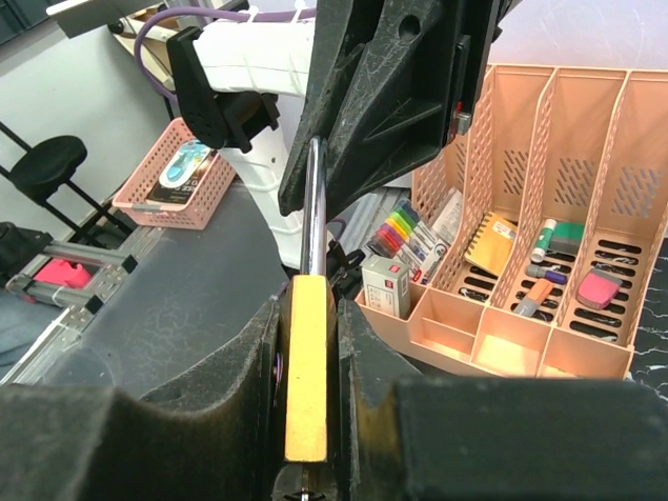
The distance between the camera and the spot at pixel [44, 321] comes out to ninety-three centimetres.
Looking through the camera, the spot at pixel [87, 68] is about two hundred twenty-nine centimetres away.
From the viewpoint, the spot at pixel [160, 122] is farther than the spot at pixel [446, 312] by approximately two hundred eleven centimetres.
